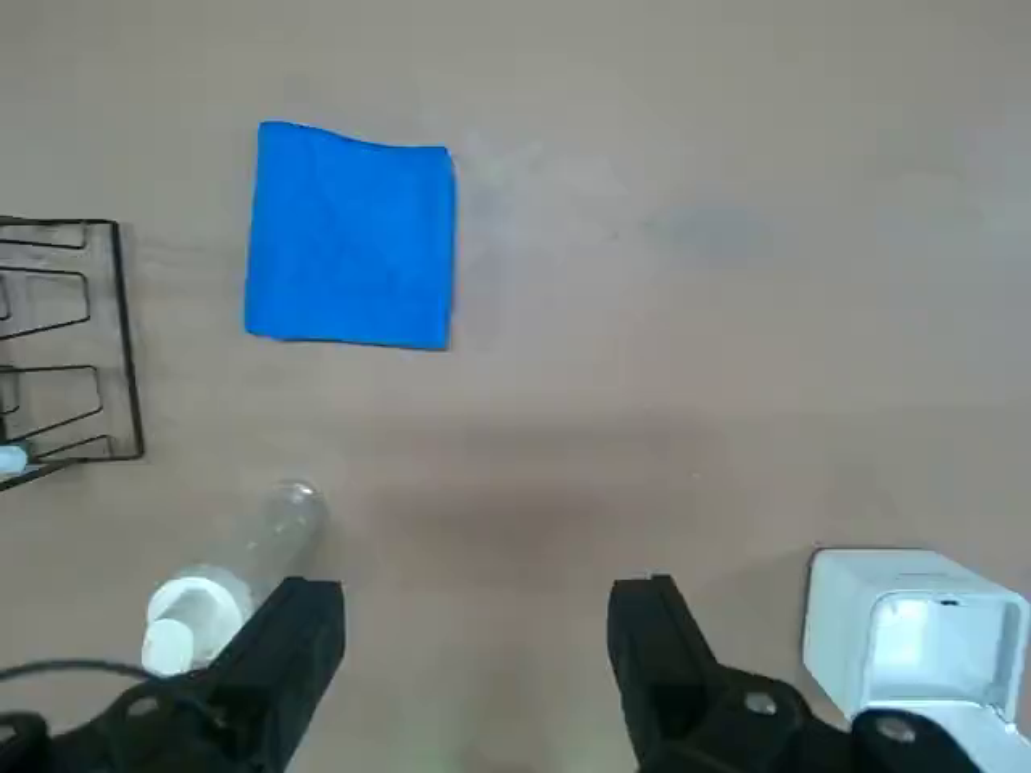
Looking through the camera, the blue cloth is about 56 centimetres away.
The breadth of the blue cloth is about 18 centimetres.
